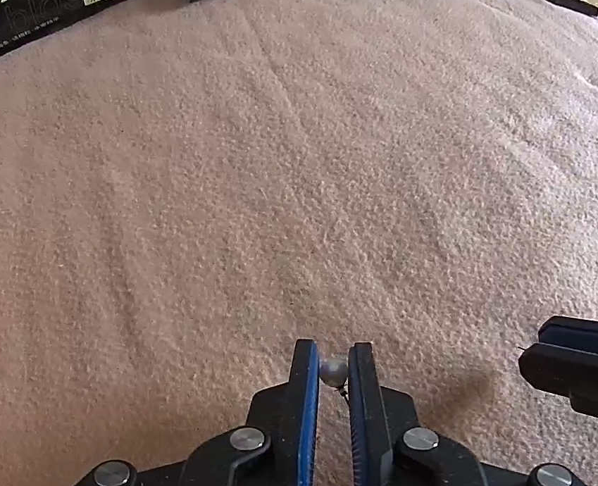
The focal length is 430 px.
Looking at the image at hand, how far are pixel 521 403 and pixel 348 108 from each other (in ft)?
0.531

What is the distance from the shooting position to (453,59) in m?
0.254

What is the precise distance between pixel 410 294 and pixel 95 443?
128 mm

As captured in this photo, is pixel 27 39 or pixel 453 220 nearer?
pixel 453 220

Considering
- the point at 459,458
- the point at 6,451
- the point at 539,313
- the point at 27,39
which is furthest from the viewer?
the point at 27,39

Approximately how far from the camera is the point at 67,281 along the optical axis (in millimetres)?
157

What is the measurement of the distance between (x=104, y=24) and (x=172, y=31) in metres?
0.059

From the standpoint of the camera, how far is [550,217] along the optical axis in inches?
7.30

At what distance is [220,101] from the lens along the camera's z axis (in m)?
0.215

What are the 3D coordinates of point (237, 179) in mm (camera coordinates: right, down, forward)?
(-27, -27, 187)

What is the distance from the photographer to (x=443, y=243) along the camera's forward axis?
0.574 feet

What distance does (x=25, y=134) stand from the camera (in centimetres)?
20.0

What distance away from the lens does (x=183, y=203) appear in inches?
7.04

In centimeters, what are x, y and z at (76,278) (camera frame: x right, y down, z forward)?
(-8.9, 1.4, 15.8)

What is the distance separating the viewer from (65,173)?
0.186 meters

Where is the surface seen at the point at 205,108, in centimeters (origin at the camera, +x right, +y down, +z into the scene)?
(-4.9, -6.9, 21.2)

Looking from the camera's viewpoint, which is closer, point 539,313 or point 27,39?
point 539,313

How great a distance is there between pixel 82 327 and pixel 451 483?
0.137 metres

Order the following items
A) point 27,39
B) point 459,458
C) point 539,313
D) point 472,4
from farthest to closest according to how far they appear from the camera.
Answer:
point 472,4, point 27,39, point 539,313, point 459,458

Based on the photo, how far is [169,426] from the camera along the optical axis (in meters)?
0.131

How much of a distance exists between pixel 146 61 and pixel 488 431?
0.842 feet

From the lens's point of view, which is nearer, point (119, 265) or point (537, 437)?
point (537, 437)

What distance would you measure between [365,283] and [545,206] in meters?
0.105
